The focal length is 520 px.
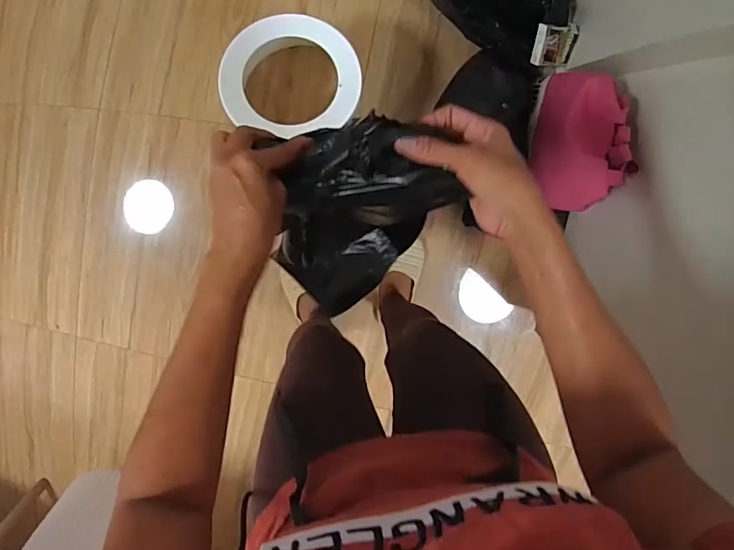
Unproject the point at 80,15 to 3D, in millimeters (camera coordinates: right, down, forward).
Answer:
(-643, -661, 999)

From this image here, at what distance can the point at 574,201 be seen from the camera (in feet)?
2.698

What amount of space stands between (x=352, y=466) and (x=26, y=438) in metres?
1.306

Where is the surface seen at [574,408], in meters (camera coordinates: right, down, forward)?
(0.161, 0.094, 0.363)

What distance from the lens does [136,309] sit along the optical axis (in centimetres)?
117.9

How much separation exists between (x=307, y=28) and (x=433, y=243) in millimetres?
564

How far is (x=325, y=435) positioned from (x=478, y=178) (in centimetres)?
30.5

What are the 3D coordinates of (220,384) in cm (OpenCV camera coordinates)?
(-10.9, 8.1, 37.0)

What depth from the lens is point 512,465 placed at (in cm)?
42.5

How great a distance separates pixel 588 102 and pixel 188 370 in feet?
2.508

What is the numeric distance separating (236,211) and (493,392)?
35.9cm

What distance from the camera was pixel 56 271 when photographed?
114.9 centimetres

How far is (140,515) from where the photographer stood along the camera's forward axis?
0.296 meters

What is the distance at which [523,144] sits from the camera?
3.240 feet

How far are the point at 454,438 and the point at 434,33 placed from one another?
91.9 centimetres

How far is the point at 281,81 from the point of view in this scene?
1.075m

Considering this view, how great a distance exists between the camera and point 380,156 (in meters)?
0.391

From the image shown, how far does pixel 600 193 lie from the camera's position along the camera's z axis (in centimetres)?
79.2
